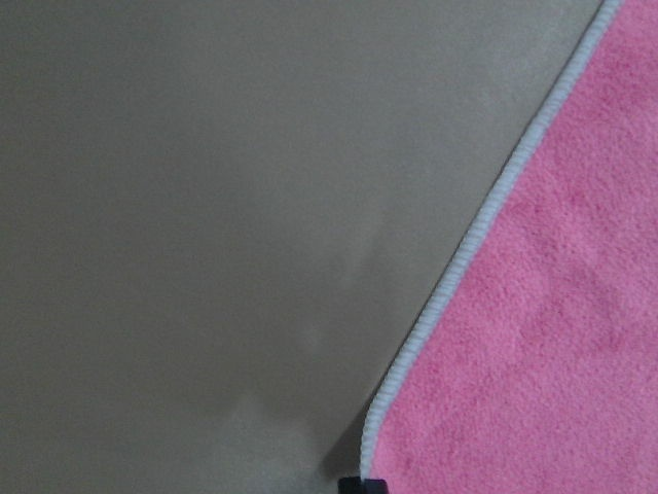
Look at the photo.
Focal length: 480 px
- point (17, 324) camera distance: 0.15 metres
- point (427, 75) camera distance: 0.17 metres
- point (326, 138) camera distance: 0.17 metres
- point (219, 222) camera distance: 0.16 metres
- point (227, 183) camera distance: 0.16 metres
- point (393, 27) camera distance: 0.17 metres
